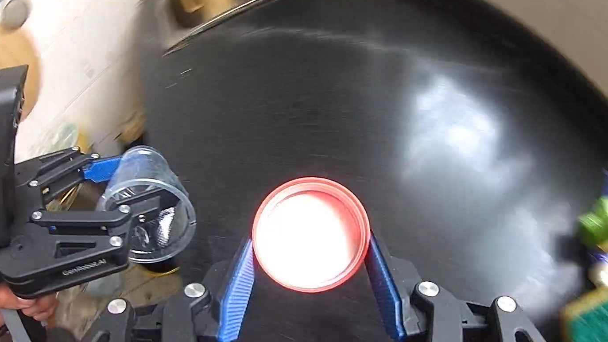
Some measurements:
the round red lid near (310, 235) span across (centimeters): 5
